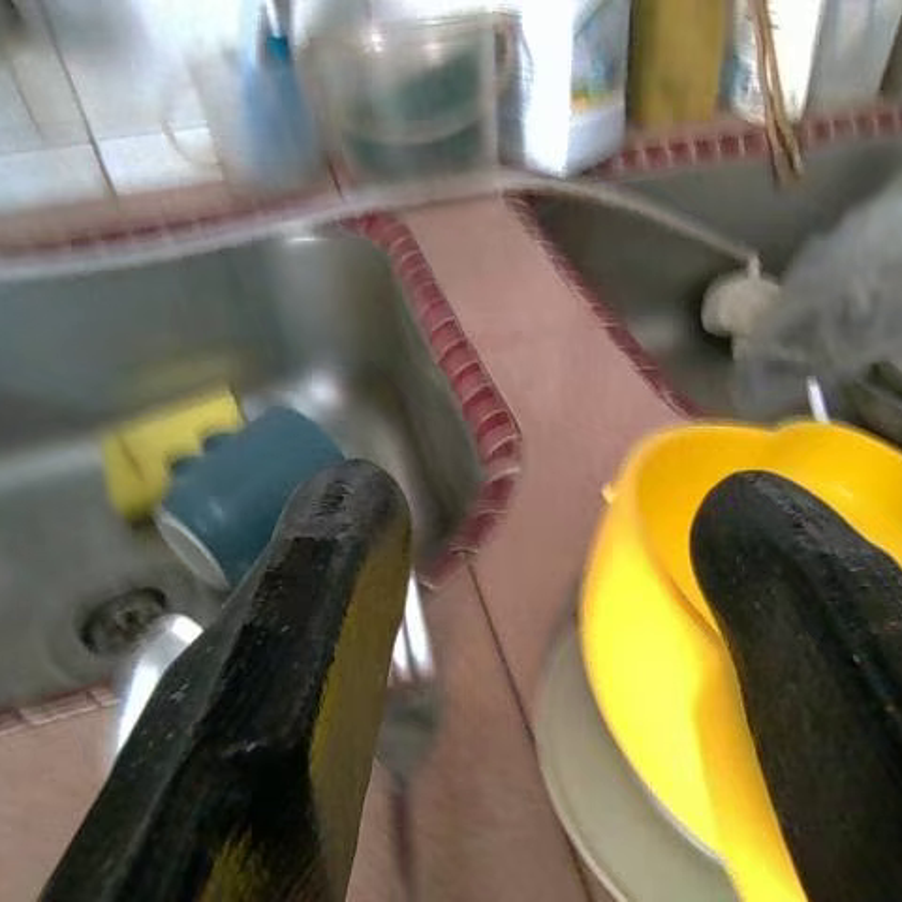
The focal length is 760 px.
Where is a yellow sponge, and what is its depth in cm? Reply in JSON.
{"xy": [166, 438], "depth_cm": 51.5}
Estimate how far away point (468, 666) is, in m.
0.227
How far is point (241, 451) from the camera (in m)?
0.437
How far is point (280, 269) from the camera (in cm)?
48.7
